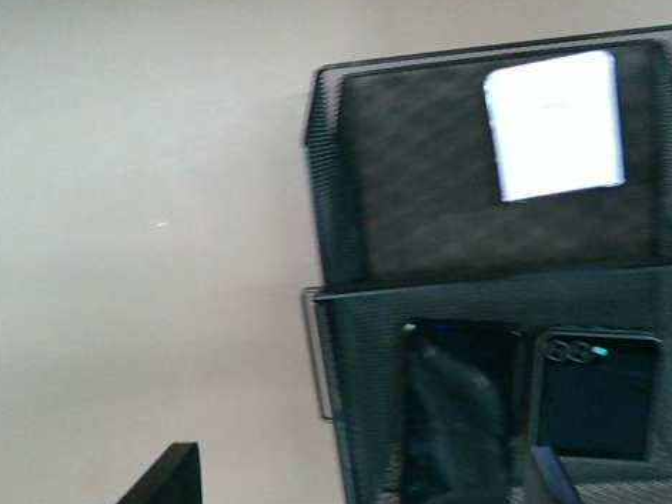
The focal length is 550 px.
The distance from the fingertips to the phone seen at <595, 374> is 20 cm.
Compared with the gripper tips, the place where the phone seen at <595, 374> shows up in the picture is higher.
